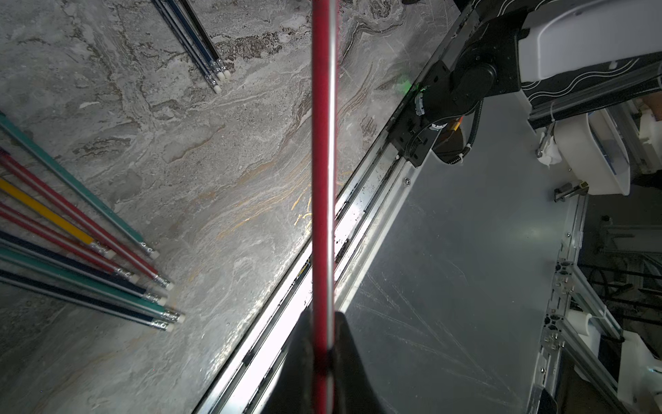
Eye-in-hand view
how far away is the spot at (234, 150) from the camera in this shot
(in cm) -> 25.6 cm
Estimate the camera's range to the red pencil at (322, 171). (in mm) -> 69 mm
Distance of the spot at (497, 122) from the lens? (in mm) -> 479 mm
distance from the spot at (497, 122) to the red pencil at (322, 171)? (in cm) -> 56.1 cm
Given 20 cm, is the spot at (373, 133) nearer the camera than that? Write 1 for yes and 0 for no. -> 0
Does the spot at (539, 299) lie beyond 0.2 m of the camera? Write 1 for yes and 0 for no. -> 1
